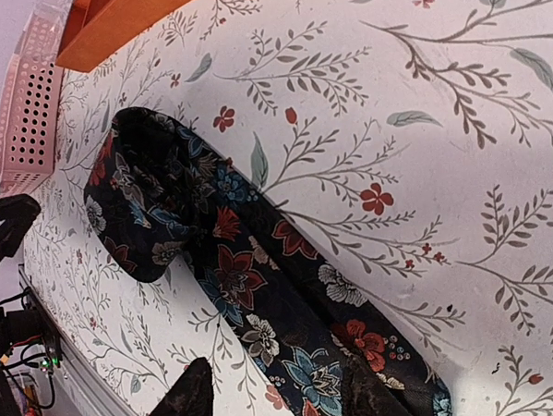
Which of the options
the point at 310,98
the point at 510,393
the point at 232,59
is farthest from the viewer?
the point at 232,59

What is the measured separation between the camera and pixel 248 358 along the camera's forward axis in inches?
6.76

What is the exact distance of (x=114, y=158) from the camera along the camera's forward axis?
15.5 cm

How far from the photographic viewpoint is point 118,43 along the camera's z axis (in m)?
0.27

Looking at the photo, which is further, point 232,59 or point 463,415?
point 232,59

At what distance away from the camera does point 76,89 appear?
0.35 m

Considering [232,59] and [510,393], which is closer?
[510,393]

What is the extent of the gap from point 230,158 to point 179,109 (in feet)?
0.22

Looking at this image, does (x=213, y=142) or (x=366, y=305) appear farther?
(x=213, y=142)

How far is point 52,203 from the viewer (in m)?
0.38

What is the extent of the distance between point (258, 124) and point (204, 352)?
15.0 centimetres

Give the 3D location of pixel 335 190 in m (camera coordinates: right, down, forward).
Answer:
(0.028, -0.008, 0.146)

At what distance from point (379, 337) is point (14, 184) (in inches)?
20.53

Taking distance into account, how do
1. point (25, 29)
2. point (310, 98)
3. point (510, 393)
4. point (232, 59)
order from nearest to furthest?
point (510, 393), point (310, 98), point (232, 59), point (25, 29)

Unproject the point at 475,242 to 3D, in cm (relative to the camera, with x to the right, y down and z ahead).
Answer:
(8.1, 1.4, 11.0)

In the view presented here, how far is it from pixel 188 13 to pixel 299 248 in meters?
0.21

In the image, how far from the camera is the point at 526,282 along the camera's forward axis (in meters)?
0.10

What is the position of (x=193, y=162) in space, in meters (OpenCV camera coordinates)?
(-0.052, -0.028, 0.190)

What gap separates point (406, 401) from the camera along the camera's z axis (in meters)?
0.11

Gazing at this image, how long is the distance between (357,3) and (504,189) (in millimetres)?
117

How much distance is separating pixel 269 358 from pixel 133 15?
0.948 ft

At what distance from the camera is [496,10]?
10.0cm

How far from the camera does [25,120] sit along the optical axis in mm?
341
